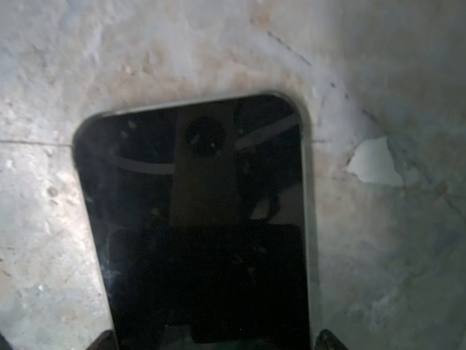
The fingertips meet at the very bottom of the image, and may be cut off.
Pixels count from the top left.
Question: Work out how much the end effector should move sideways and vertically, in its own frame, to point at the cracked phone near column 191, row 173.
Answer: Left 0.6 centimeters, up 5.8 centimeters

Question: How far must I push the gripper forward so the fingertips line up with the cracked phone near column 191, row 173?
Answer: 1.6 centimeters

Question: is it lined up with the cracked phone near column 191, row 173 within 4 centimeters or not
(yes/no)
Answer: No

